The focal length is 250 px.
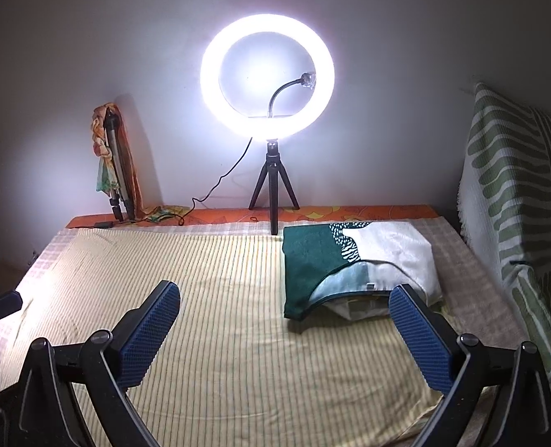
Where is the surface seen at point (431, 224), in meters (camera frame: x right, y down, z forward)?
(0.418, 0.008, 0.597)

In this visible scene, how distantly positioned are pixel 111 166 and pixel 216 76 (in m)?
0.35

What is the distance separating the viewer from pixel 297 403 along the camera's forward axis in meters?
0.28

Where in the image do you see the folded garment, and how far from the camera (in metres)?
(348, 265), 0.422 metres

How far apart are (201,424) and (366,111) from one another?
675mm

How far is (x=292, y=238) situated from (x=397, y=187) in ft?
1.22

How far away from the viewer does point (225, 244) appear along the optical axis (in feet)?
1.82

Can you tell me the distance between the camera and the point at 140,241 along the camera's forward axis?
567 mm

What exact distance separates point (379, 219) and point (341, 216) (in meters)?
0.10

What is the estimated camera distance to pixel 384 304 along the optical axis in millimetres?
384

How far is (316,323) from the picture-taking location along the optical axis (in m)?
0.39

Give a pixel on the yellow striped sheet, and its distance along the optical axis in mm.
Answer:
[220, 323], 389 mm

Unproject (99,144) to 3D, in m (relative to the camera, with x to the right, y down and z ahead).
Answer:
(-0.425, -0.184, 0.488)

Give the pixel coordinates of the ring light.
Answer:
[267,76]

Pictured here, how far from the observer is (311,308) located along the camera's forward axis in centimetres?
38.2

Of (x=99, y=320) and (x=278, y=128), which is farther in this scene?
(x=278, y=128)

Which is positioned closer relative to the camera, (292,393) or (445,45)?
(292,393)

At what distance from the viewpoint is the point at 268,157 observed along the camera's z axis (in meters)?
0.55

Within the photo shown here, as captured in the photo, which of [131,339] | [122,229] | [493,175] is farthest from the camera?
[122,229]

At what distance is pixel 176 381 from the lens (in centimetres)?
29.8
